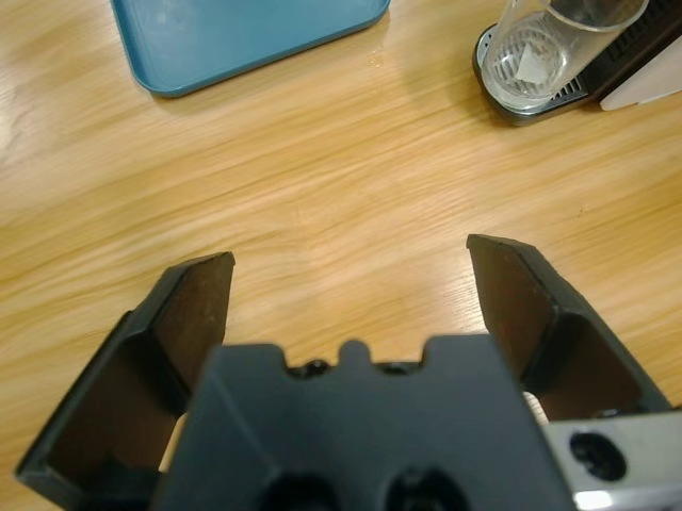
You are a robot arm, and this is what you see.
For this image, is the camera closer to the surface at (91, 419) or not, when compared with the tumbler near (550, 54)?
yes
How far back from the lens is the surface at (171, 295)? Round it. Say it as you would aloud.
eight centimetres
Tell me the distance from the camera to the surface at (587, 191). Round it. Say it as you would aloud.
twenty-seven centimetres
Compute the norm of the vector from the surface at (171, 295) to the tumbler near (550, 54). Round it. Say it as you would aloud.
twenty-five centimetres
Distance between the surface at (14, 296) and the surface at (91, 419) please
Round it. Say it as you would aloud.
thirty-two centimetres
Any idea how far the surface at (394, 286) is from the surface at (99, 99)? Round it. Say it as you would aloud.
thirty-one centimetres
